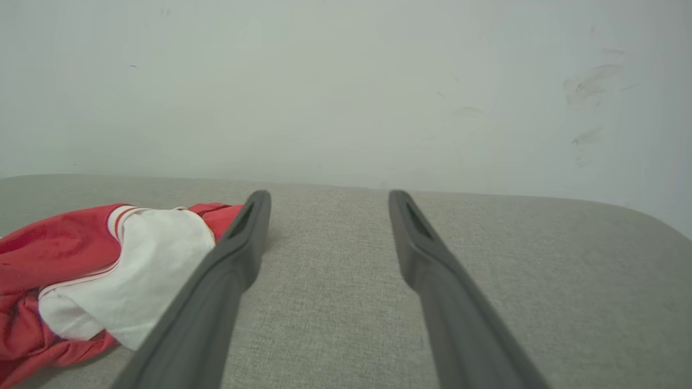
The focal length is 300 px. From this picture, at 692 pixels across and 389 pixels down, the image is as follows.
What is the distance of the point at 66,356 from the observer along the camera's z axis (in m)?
0.182

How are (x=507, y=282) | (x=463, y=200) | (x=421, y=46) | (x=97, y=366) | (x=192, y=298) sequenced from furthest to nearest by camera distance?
(x=421, y=46), (x=463, y=200), (x=507, y=282), (x=97, y=366), (x=192, y=298)

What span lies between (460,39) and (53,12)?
783 millimetres

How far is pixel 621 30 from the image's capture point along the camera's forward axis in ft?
1.475

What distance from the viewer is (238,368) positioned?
19.3cm

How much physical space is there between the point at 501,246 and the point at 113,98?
0.767m

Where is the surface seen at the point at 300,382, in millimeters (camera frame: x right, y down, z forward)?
(-29, 117, 187)

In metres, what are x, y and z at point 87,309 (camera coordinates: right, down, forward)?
(-0.170, 0.076, 0.184)

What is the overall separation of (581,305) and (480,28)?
16.53 inches

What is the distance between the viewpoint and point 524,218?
0.357m

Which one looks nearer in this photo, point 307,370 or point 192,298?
point 192,298

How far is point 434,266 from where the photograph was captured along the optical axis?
7.8 centimetres

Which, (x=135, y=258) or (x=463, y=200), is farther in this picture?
(x=463, y=200)

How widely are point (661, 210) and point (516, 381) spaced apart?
78.4 cm

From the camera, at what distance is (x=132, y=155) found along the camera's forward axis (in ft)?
2.193

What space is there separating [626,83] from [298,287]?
0.605 m

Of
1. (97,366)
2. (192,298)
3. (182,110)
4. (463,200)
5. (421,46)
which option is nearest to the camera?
(192,298)

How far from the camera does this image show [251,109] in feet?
1.894

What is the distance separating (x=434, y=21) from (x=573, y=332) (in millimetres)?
453

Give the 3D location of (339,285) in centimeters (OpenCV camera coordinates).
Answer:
(-0.6, 7.7, 25.5)

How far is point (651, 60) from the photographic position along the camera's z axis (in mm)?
465

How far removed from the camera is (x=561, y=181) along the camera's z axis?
57.6 cm

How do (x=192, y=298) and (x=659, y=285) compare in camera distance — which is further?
(x=659, y=285)
